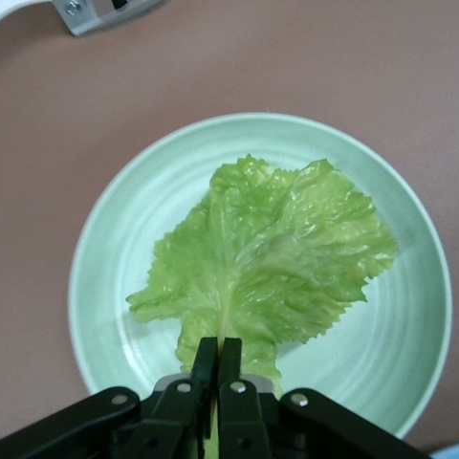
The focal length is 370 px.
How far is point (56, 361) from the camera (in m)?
0.207
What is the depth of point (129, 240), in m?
0.214
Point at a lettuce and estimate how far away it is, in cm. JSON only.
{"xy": [270, 258], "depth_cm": 18.1}
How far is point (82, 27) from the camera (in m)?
0.260
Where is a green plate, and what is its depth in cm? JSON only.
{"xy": [120, 226], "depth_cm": 21.2}
